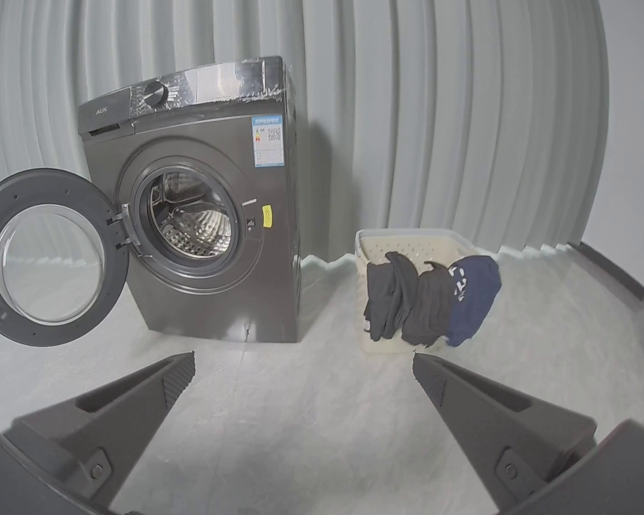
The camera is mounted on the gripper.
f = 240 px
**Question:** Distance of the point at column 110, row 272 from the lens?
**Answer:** It's 513 millimetres away.

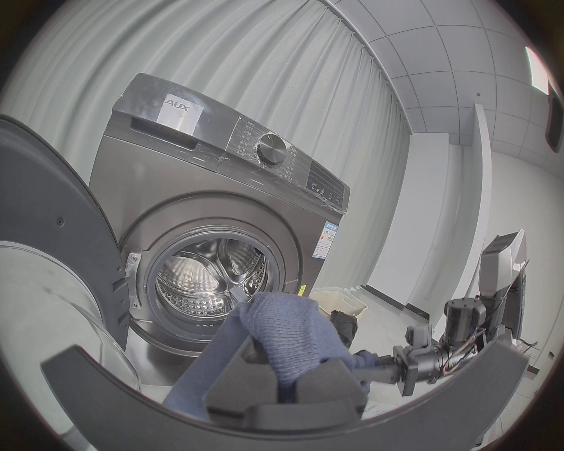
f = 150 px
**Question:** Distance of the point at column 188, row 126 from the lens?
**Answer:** It's 196 millimetres away.

